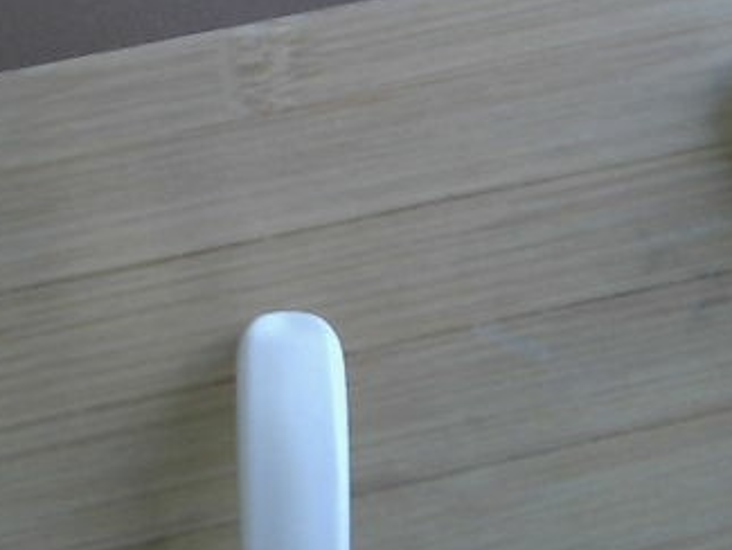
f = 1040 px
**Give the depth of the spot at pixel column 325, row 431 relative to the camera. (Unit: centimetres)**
14.3 cm.

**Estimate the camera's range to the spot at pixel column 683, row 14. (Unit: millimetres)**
201 mm.

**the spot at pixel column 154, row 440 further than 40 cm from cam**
No.

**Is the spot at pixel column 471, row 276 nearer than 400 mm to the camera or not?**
Yes.

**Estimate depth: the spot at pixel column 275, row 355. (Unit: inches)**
5.7 in.

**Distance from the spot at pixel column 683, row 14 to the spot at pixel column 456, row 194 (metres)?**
0.057 m.

